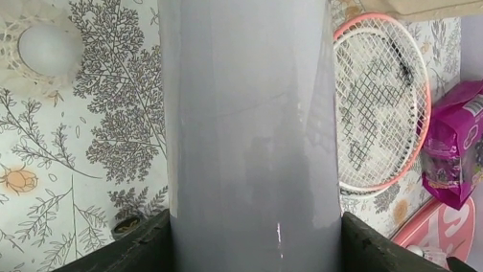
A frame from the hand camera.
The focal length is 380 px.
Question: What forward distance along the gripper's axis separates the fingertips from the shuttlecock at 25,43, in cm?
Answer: 9.0cm

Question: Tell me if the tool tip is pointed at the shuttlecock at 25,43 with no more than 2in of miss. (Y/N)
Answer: N

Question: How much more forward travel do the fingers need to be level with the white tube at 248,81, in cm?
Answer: 0.6cm

